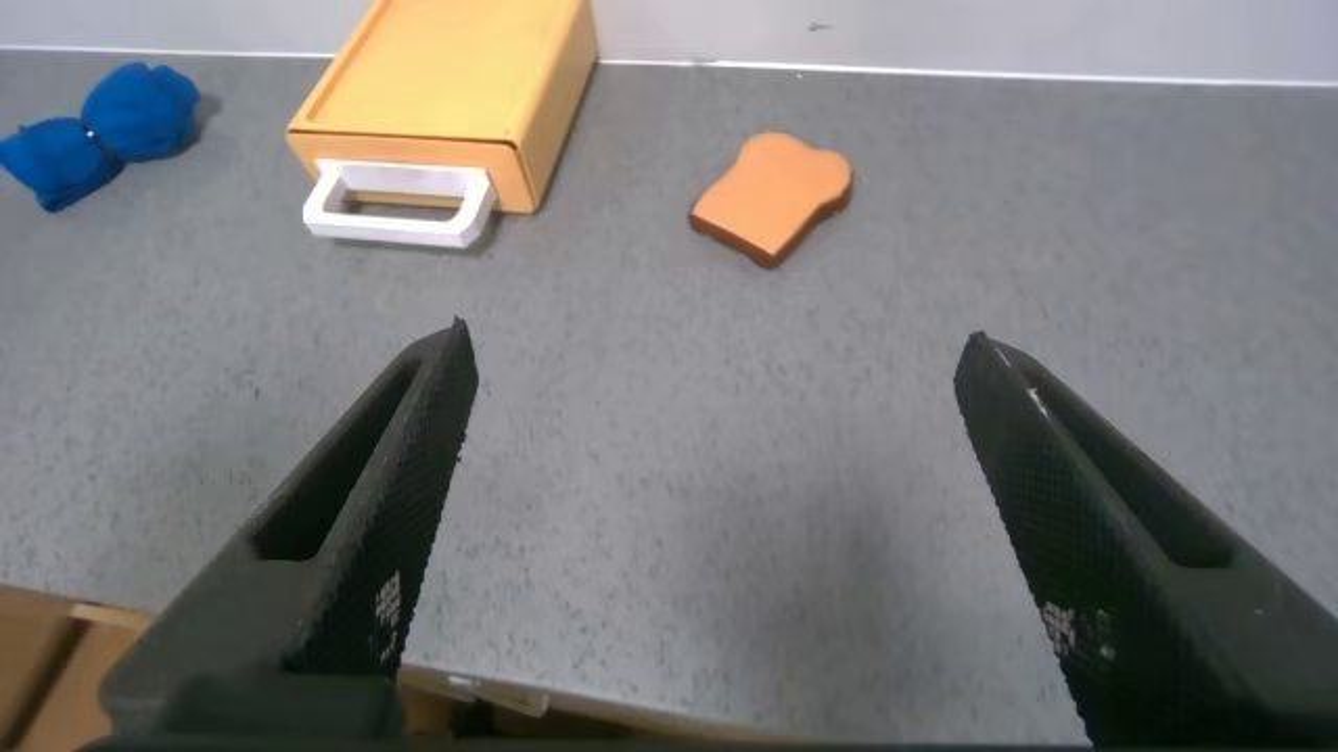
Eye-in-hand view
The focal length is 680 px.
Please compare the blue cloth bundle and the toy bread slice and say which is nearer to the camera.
the toy bread slice
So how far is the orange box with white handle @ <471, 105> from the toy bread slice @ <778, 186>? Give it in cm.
24.7 cm
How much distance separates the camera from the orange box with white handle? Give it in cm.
52.7 cm
